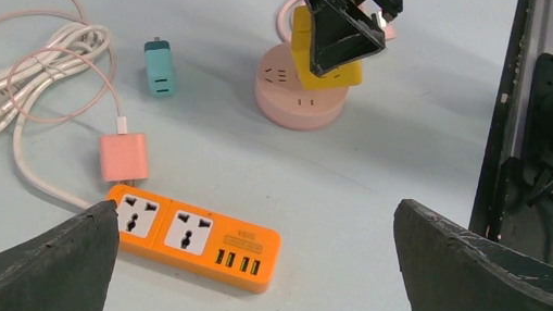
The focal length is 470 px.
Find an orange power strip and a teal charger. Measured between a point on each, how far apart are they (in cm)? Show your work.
Orange power strip: pixel (175, 233), depth ≈ 40.1 cm
Teal charger: pixel (160, 64), depth ≈ 47.9 cm
Offset in the image plane ≈ 16.2 cm
Depth offset = 47.9 - 40.1 = 7.8 cm
Distance = sqrt(offset in the image plane^2 + depth offset^2) = sqrt(16.2^2 + 7.8^2) = 18.0 cm
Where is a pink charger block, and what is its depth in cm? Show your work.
Pixel: (124, 156)
Opposite edges: (100, 159), (147, 155)
Apparent span = sqrt((147 - 100)^2 + (159 - 155)^2) = 47 px
Real span ≈ 4.2 cm
Depth = focal length * real span / apparent span = 470 * 4.2 / 47 = 42.0 cm
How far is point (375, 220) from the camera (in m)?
0.46
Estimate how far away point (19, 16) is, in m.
0.55
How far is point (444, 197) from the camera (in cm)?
47.7
